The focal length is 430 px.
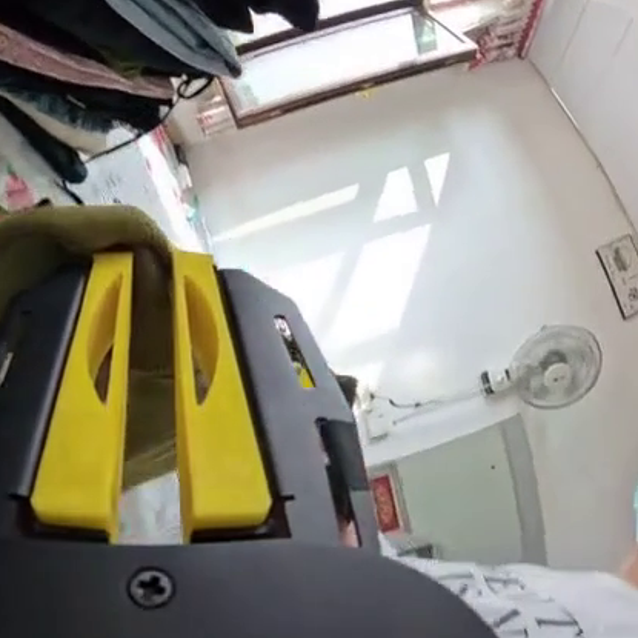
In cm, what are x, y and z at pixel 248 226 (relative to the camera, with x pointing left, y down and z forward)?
(42.9, -57.4, 264.6)

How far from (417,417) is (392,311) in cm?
59.0

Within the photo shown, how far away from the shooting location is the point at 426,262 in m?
2.512

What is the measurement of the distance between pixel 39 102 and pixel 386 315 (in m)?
2.189

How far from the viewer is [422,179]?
8.420 feet

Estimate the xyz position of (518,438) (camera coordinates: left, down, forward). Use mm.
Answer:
(-1110, 649, 2286)

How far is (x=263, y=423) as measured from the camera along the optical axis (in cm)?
8.0

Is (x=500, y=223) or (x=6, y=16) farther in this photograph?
(x=500, y=223)

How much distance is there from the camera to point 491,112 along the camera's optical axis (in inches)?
100.94

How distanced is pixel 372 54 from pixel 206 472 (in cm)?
277.5

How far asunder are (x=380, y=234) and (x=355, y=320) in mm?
519

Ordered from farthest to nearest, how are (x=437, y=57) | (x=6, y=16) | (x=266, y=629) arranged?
(x=437, y=57)
(x=6, y=16)
(x=266, y=629)

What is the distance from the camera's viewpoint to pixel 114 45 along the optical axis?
1.296 feet

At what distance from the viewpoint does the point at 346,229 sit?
258.1 centimetres

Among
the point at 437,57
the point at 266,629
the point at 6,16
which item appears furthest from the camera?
the point at 437,57

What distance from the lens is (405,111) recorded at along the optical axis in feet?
8.536

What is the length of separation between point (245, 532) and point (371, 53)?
2.797 metres

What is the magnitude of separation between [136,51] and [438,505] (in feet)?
8.133

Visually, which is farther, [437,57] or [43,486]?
[437,57]

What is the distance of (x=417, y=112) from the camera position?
2.593m

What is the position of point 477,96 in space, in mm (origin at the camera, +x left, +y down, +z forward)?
(-1121, -1354, 2578)

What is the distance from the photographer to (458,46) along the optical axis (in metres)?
2.082

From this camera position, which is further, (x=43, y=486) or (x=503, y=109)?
(x=503, y=109)
